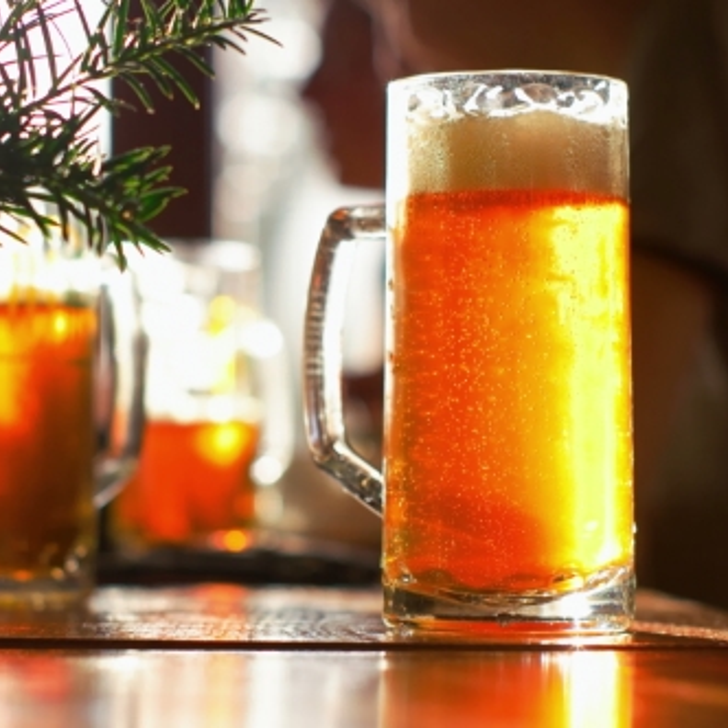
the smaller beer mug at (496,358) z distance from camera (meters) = 0.824
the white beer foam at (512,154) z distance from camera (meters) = 0.832
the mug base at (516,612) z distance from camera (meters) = 0.829
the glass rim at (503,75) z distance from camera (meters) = 0.838
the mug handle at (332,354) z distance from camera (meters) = 0.908
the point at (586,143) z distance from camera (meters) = 0.841
